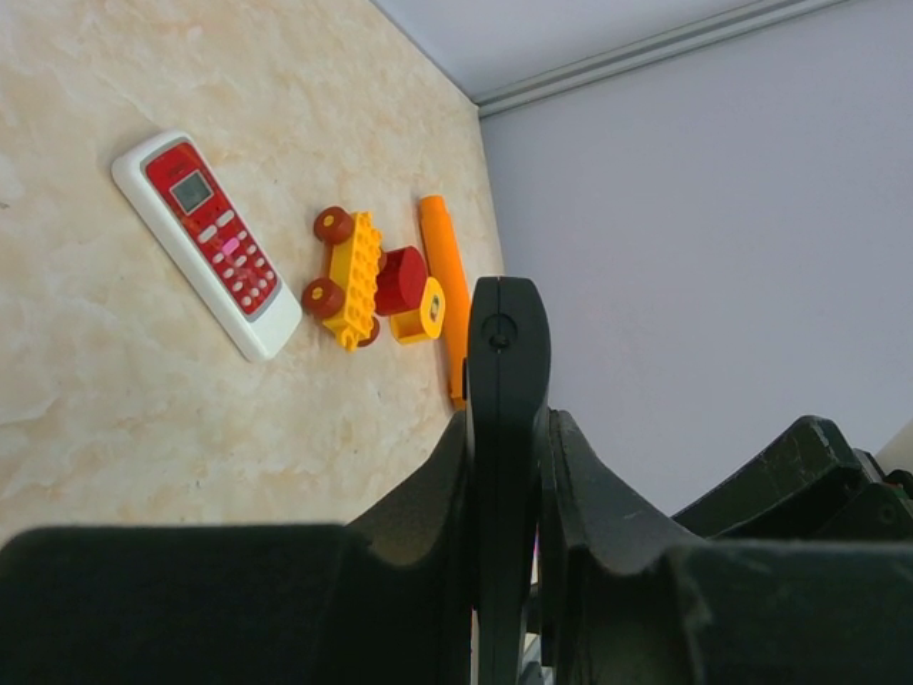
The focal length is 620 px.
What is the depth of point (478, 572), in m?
0.113
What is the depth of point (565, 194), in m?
0.906
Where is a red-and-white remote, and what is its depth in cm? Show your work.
Pixel: (166, 179)
Opposite edges: (141, 144), (285, 342)
Size in the image = √((285 − 141)² + (342 − 144)²) = 245 px
Actual size ≈ 13.1 cm
Distance from the camera = focal length × actual size ÷ size in the image = 620 × 13.1 ÷ 245 = 33.2 cm
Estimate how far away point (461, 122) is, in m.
0.819
